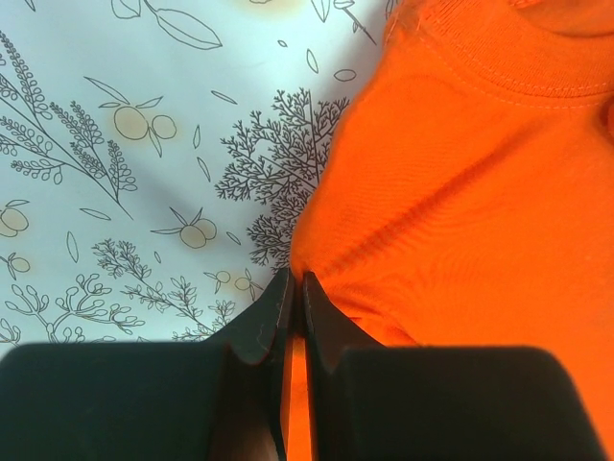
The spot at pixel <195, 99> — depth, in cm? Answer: 12.7
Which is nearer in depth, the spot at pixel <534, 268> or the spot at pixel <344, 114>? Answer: spot at pixel <344, 114>
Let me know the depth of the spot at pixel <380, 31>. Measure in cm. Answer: 12.2
